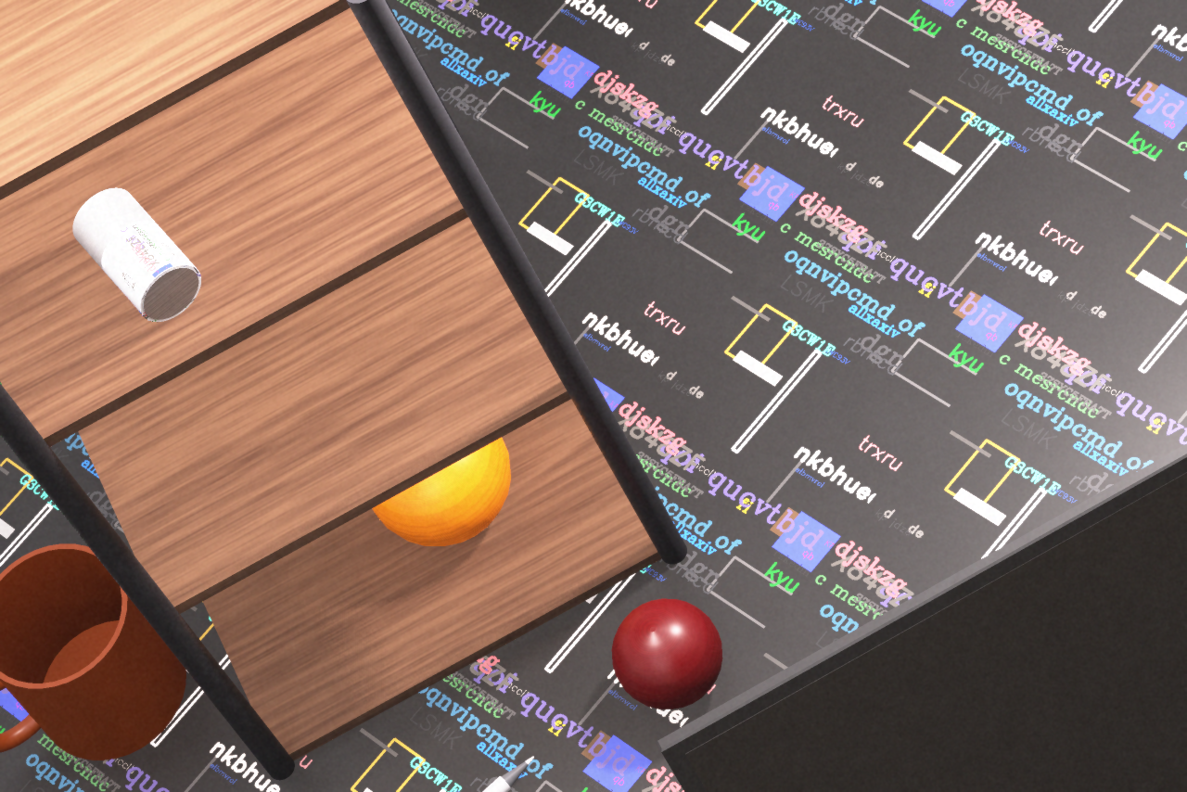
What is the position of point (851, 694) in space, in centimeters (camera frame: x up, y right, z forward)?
(-13.7, 11.9, 205.6)

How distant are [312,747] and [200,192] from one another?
37.3 cm

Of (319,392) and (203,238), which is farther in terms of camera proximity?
(319,392)

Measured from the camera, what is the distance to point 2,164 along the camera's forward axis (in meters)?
1.913

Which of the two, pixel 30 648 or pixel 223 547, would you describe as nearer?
pixel 223 547

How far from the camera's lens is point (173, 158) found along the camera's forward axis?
211.0 cm

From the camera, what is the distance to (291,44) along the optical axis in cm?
212.4

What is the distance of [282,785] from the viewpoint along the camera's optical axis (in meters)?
2.336

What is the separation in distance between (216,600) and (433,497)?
15.4 cm

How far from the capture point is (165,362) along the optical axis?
2052mm

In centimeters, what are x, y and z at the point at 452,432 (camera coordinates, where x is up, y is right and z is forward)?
(-1.8, -7.0, 219.8)

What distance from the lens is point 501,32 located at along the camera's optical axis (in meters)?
2.542

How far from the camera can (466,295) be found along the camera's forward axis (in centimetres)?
223.6

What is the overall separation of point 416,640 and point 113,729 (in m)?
0.166

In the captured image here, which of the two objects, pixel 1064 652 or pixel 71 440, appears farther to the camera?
pixel 71 440

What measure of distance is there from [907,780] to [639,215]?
1.542ft

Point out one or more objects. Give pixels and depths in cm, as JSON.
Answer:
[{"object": "ball", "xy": [667, 654], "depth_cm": 225.0}]

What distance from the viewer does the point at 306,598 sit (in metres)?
2.380
